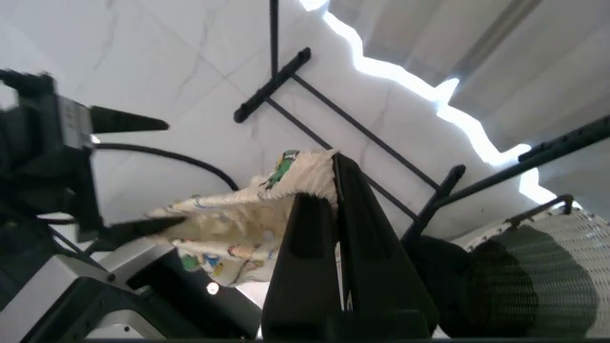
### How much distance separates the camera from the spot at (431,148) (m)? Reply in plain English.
The spot at (431,148) sits about 1.114 metres away.

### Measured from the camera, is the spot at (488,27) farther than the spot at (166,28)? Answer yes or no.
no

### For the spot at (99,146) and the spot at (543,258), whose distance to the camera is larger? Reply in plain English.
Looks like the spot at (99,146).

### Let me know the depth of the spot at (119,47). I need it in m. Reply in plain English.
Around 1.134 metres.

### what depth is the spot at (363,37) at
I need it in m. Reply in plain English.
Approximately 1.150 metres.

